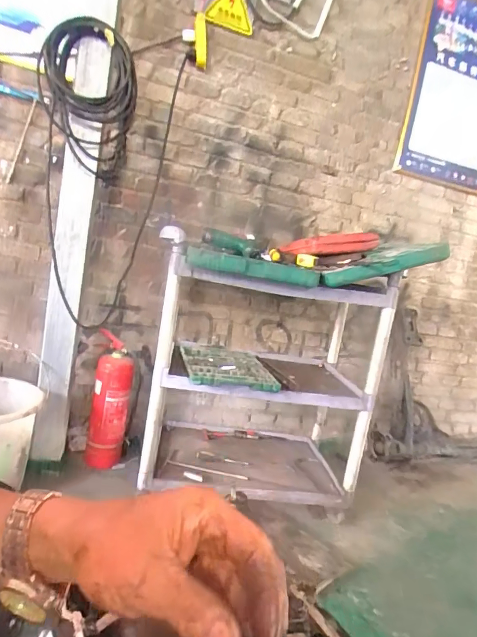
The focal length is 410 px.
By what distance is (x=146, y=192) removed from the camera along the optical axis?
1487 millimetres

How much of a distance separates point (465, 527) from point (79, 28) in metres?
1.97

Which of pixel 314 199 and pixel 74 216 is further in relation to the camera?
pixel 314 199

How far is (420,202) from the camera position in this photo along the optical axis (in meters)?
1.83

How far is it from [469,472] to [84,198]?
1.92 m

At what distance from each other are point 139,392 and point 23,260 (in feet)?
2.07

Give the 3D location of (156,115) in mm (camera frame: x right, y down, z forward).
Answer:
(-290, -713, 1450)

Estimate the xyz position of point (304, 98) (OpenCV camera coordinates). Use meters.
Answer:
(0.261, -0.875, 1.637)

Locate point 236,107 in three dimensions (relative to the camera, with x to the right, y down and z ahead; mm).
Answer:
(-9, -790, 1548)

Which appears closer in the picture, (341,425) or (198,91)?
(198,91)

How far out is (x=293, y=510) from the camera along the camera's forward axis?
4.552ft

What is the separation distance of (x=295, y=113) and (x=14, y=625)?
5.698 feet

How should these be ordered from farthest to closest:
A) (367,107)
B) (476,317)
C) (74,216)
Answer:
(476,317) → (367,107) → (74,216)

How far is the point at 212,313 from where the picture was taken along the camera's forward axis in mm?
1668

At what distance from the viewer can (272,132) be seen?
1535 millimetres

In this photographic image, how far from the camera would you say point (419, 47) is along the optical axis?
1699 mm

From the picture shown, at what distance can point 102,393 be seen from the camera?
1.51 metres

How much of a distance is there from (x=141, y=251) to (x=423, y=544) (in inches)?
54.42

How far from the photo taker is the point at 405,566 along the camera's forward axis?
4.006ft

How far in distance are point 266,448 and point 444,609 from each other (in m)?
0.68

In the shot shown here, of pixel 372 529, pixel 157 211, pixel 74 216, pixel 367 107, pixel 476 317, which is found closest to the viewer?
pixel 74 216

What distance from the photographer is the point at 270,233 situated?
156.8 cm

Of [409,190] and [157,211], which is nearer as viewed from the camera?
[157,211]
